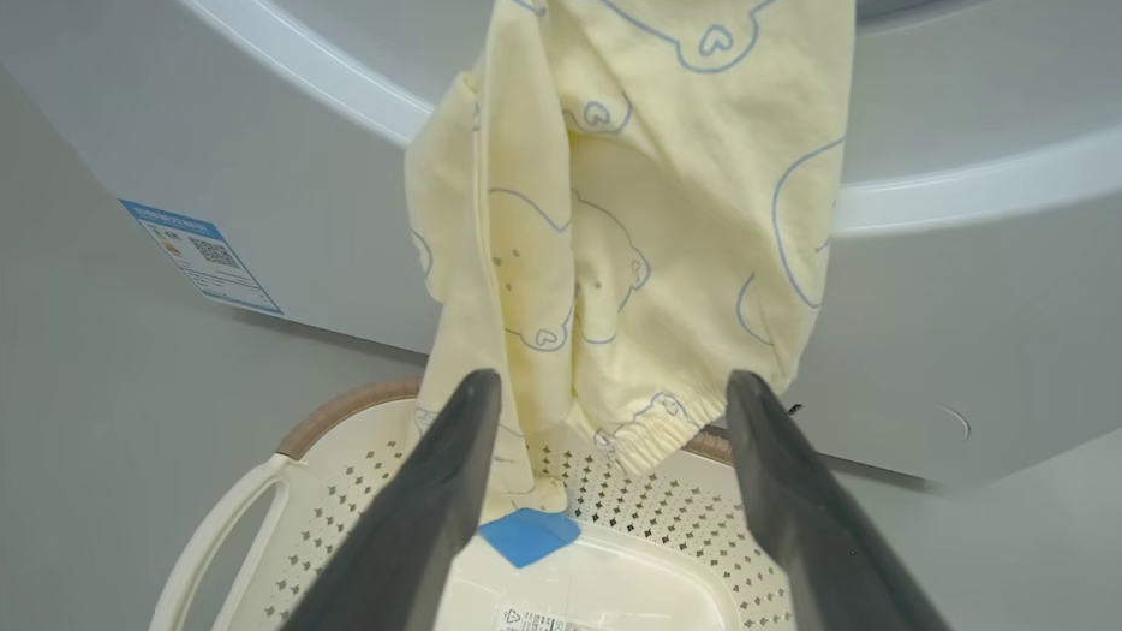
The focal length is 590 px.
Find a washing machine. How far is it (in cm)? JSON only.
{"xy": [1110, 226], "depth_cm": 20.3}
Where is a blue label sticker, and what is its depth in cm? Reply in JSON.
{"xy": [191, 240], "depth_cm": 35.8}
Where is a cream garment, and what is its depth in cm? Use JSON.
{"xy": [624, 154], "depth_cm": 21.1}
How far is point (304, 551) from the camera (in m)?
0.296
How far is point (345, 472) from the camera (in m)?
0.315
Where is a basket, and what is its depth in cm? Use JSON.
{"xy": [667, 581], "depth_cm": 38.9}
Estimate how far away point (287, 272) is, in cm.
36.4
